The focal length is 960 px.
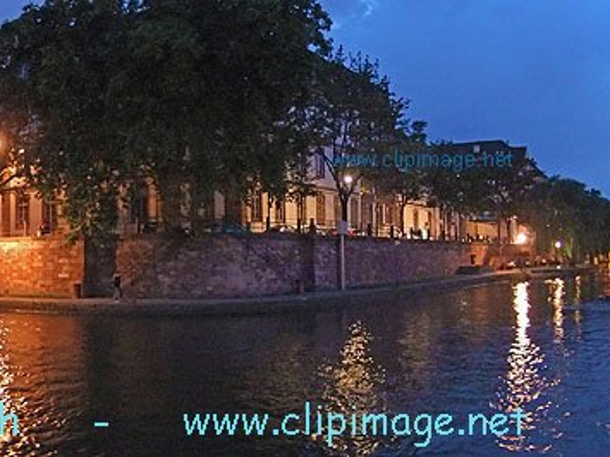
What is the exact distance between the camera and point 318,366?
56.8 feet

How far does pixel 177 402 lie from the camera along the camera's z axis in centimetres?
1363

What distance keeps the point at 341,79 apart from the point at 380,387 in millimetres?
33218

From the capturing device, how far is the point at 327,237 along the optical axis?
43753 millimetres

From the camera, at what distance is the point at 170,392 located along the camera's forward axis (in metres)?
14.6

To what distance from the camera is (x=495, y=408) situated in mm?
12523

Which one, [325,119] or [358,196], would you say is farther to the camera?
[358,196]

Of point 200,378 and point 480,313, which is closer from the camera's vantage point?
point 200,378

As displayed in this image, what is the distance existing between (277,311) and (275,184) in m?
5.53

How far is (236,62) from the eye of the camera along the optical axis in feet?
113

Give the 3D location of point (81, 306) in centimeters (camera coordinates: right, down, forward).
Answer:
(-754, 271, 3489)

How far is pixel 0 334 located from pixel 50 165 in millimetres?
12352

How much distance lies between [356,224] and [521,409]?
178 feet

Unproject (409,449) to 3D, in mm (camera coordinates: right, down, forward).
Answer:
(1126, 2365, 10193)

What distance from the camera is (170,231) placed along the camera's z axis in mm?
38222

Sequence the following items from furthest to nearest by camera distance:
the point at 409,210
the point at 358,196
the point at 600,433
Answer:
the point at 409,210, the point at 358,196, the point at 600,433

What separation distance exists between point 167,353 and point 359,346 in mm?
4000

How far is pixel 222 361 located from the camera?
18.6 metres

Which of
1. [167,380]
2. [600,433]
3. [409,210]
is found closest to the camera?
[600,433]

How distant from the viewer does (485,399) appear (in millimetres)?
13192

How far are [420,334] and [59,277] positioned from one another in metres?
22.6

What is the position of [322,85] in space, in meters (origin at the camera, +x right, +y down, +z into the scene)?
(0.80, -6.10, 41.11)
